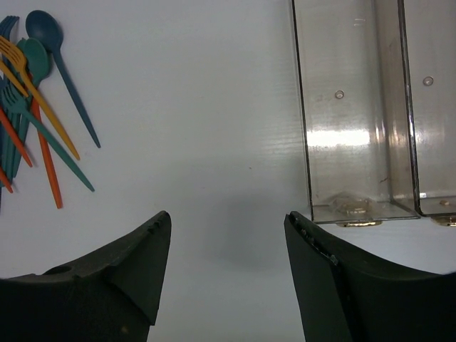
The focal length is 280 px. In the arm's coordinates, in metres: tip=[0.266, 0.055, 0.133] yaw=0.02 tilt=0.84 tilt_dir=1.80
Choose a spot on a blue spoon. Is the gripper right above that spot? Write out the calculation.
Blue spoon: pixel (41, 26)
Going straight down, the gripper lands at: (262, 191)
Error right in the image ≈ -0.253 m
Error up in the image ≈ 0.193 m
Image right, in the arm's axes = (cos(yaw), sin(yaw)) = (cos(0.02), sin(0.02)) = (1.000, 0.020)
Image up, in the arm's axes = (-sin(yaw), cos(yaw)) = (-0.020, 1.000)
Move = error right × image right + error up × image up = -0.253 × (1.000, 0.020) + 0.193 × (-0.020, 1.000) = (-0.257, 0.188) m
New position = tip + move = (0.266, 0.055) + (-0.257, 0.188) = (0.009, 0.243) m
Distance to move = √((-0.257)² + 0.188²) = 0.318 m
Lined up (within 0.02 m)? 0.318 ≥ 0.02, so no
